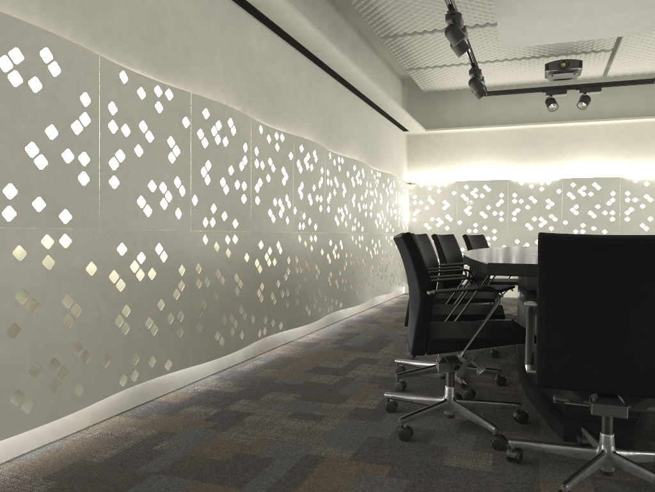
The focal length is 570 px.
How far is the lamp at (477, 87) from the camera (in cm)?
475.3
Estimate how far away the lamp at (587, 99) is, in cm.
505.1
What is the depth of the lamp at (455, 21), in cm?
341.4
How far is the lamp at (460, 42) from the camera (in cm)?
362.3
